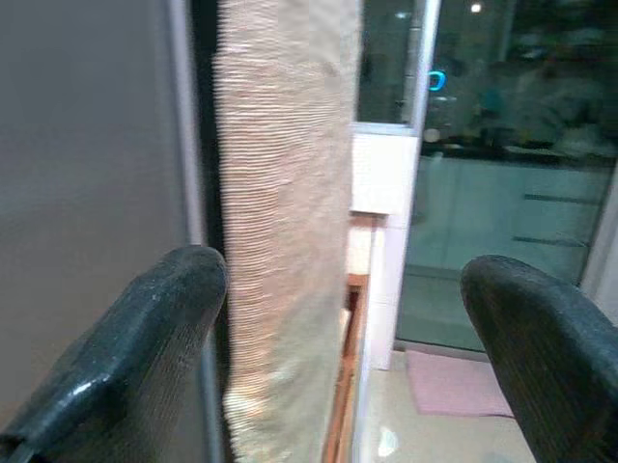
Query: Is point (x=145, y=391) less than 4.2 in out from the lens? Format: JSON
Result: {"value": true}
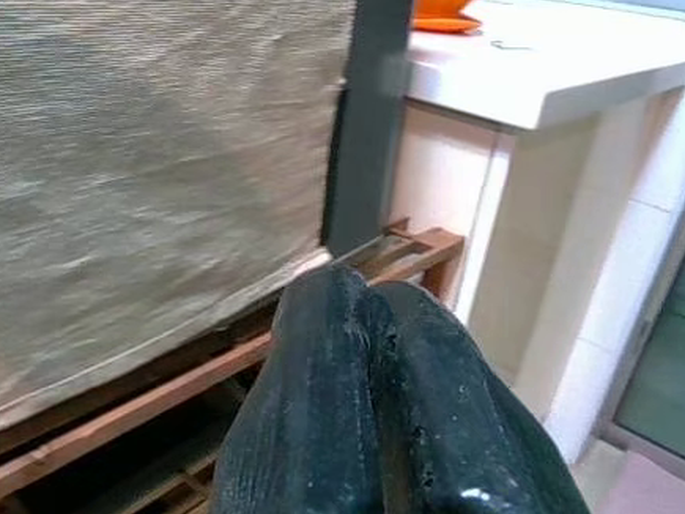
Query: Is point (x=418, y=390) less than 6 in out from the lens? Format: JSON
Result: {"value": true}
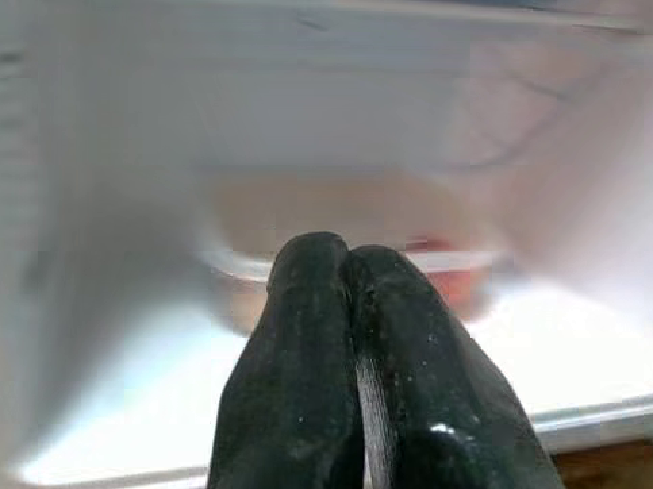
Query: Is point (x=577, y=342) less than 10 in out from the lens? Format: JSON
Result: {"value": false}
